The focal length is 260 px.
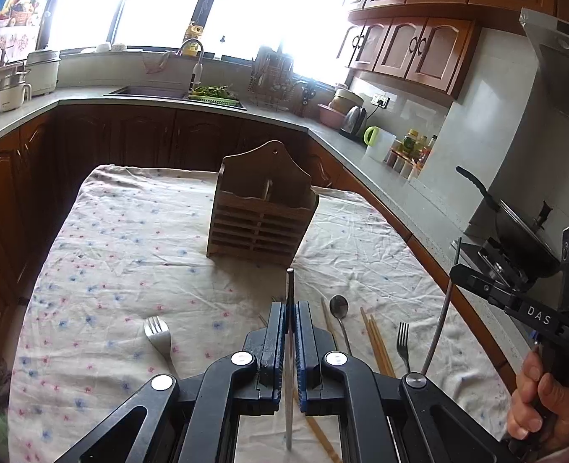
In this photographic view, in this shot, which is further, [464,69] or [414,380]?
[464,69]

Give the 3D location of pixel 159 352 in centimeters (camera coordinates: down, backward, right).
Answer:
(13.3, -24.2, -14.0)

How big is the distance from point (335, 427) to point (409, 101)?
1.709 meters

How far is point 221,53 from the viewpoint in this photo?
4.934ft

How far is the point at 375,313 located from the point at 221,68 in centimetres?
173.9

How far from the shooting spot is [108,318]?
24.9 cm

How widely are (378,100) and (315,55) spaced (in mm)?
656

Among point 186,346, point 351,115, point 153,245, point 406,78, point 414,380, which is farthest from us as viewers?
point 351,115

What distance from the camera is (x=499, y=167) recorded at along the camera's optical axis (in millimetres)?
658

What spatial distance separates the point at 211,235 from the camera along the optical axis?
0.379 meters

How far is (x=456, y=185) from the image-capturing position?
33.30 inches

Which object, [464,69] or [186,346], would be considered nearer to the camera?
[186,346]

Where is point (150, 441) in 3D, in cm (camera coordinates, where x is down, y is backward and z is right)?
(4.7, -3.8, -3.0)

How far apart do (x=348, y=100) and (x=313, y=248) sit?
4.805 feet

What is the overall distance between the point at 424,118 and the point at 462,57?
1.839 feet

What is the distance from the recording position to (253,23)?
1476 mm

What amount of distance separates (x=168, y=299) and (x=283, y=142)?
1231 millimetres

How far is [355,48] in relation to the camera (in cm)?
140.0

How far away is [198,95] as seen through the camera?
49.07 inches

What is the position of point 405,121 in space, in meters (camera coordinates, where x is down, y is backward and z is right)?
(-0.698, -1.394, 0.753)

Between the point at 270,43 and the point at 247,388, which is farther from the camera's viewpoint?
the point at 270,43

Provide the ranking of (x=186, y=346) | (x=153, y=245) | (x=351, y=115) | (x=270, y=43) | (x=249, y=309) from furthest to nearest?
(x=270, y=43), (x=351, y=115), (x=153, y=245), (x=249, y=309), (x=186, y=346)

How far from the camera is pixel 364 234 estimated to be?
63.0 centimetres
